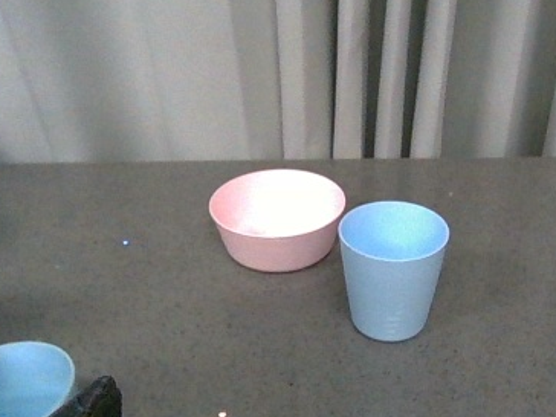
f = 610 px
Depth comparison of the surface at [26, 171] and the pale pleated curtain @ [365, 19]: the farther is the surface at [26, 171].
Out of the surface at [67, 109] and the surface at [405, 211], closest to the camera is the surface at [405, 211].
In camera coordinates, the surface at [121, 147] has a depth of 74.6 cm.
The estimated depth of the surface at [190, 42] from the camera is 66.0 cm.
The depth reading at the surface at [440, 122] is 68.8 cm.
